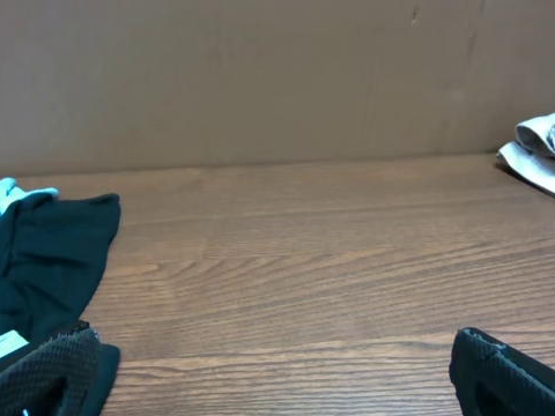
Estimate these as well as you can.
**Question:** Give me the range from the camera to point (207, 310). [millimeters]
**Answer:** 341

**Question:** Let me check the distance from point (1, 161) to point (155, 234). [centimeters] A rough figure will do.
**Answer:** 34

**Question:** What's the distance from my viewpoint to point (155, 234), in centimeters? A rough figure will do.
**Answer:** 45

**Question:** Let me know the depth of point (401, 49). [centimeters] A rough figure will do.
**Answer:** 54

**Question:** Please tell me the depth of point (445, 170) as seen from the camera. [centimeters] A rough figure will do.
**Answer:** 60

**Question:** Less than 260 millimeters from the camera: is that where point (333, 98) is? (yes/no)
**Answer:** no

